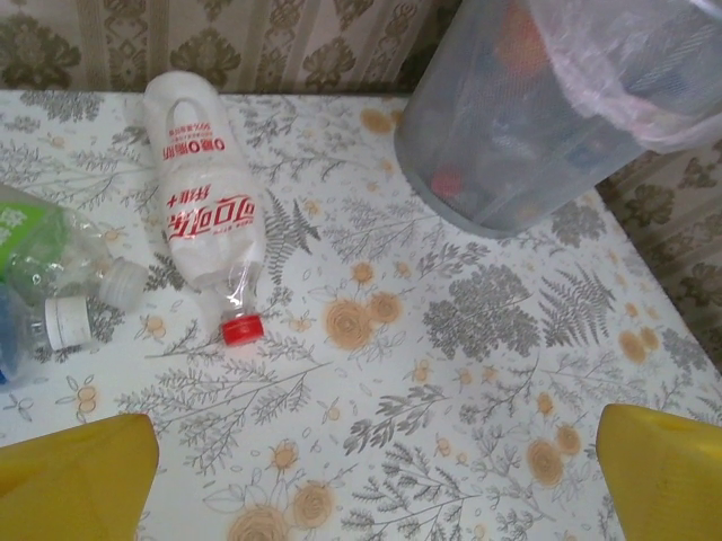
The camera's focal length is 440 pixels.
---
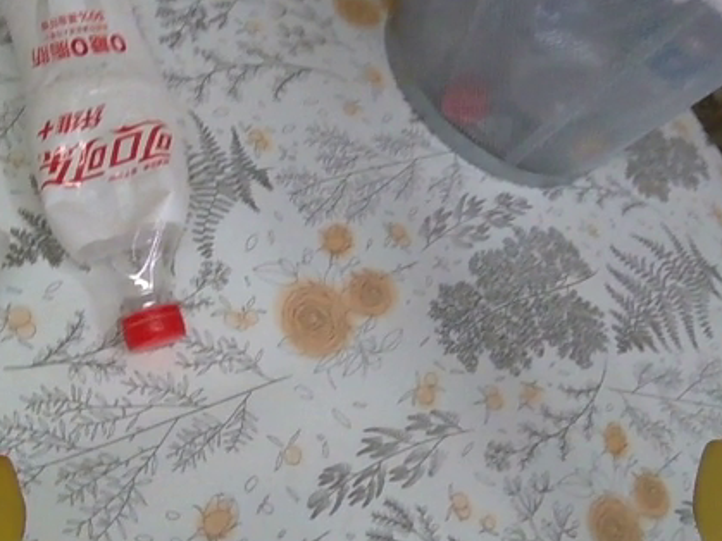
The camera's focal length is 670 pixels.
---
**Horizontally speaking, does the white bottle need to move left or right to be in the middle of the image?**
Right.

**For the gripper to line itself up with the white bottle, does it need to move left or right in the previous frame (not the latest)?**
Left.

